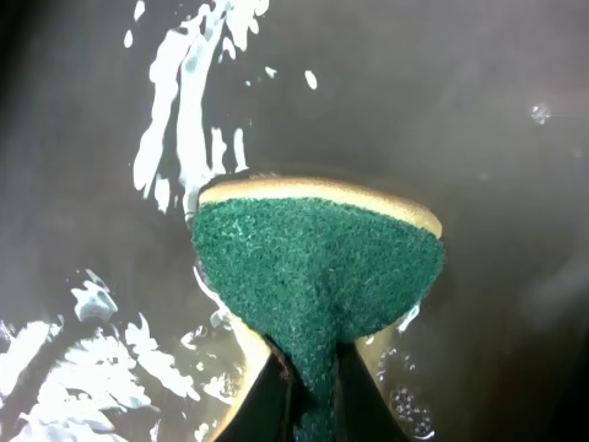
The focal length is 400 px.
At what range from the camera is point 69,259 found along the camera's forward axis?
0.371 feet

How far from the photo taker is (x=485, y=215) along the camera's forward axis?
9.8cm

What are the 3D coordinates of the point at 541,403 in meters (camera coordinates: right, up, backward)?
(0.063, -0.046, -0.097)

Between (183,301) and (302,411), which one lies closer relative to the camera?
(302,411)

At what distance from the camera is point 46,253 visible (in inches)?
4.49

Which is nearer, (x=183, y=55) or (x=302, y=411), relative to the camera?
(x=302, y=411)

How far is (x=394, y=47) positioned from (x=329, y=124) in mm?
26

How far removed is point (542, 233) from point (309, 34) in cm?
7.9

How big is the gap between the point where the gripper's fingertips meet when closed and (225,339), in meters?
0.026

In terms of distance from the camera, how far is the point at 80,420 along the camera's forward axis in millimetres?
112

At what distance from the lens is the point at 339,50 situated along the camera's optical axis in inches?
4.06

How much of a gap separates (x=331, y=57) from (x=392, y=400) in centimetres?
9.1

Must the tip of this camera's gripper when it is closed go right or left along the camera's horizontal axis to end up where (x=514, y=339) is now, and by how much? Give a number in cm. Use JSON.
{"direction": "right", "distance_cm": 5.1}

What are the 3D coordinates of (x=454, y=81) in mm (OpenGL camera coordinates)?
(41, 36, -99)

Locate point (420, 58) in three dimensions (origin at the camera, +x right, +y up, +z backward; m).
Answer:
(0.032, 0.042, -0.100)

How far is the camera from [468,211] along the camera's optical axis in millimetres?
99

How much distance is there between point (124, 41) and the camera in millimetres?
111

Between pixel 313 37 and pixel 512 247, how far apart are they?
75 millimetres

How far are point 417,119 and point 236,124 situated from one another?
47mm

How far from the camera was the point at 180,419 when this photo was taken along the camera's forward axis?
0.109m

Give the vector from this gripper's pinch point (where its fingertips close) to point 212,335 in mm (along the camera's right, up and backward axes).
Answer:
(-26, 3, -12)

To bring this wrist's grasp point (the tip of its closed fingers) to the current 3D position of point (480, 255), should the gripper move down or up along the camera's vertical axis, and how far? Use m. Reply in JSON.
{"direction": "up", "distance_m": 0.025}

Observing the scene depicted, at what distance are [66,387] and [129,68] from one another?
3.53 inches

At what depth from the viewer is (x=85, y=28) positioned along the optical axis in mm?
113
